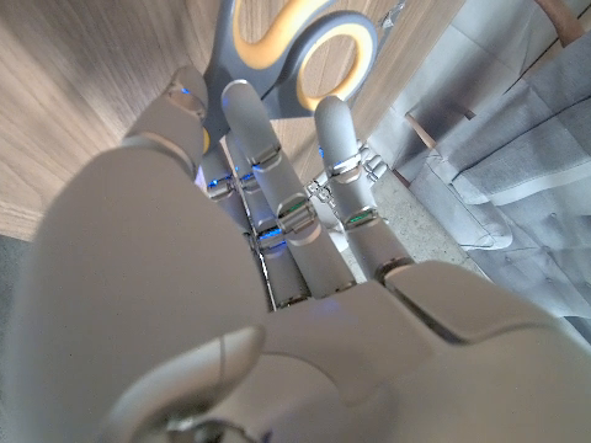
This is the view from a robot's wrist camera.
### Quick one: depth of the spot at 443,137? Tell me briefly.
From where the picture was taken, the spot at 443,137 is about 81.4 cm away.

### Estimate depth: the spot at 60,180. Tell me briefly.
The spot at 60,180 is at a depth of 17.9 cm.

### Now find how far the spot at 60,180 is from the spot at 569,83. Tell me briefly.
The spot at 60,180 lies at a distance from the spot at 569,83 of about 75.3 cm.

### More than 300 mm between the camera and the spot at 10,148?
No

